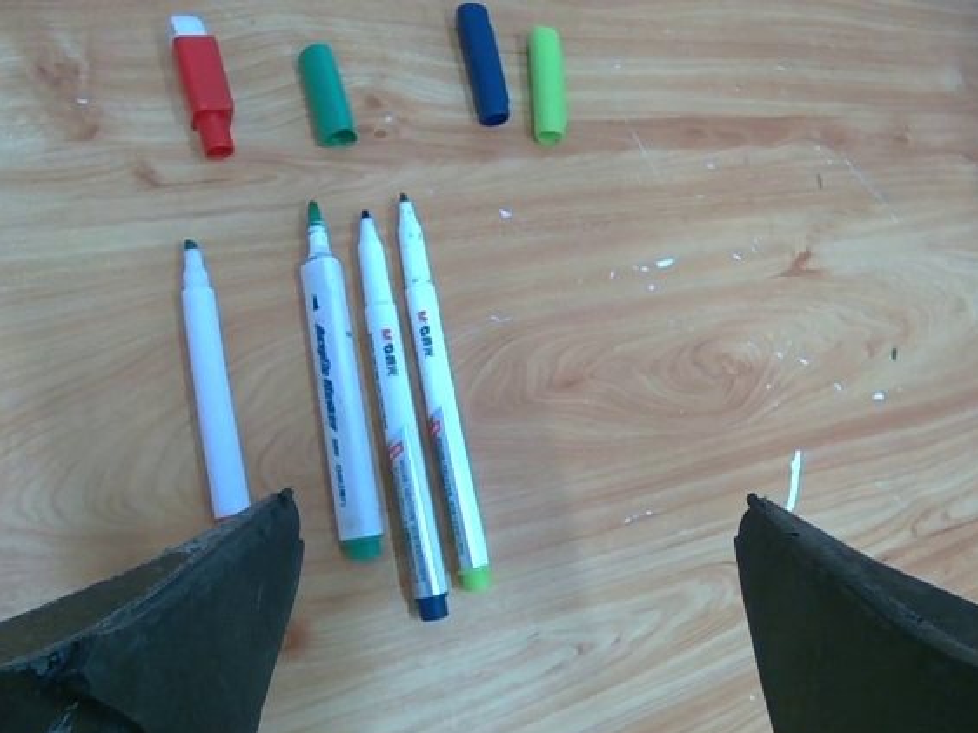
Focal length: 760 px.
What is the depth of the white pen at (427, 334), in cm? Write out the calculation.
True size ≈ 13.2 cm
Edge pixels: (400, 196), (478, 589)
Size in pixels = √((478 − 400)² + (589 − 196)²) = 401 px
Distance = focal length × true size ÷ size in pixels = 760 × 13.2 ÷ 401 = 25.0 cm
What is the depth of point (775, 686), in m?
0.127
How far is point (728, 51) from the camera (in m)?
0.335
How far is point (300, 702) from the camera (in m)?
0.219
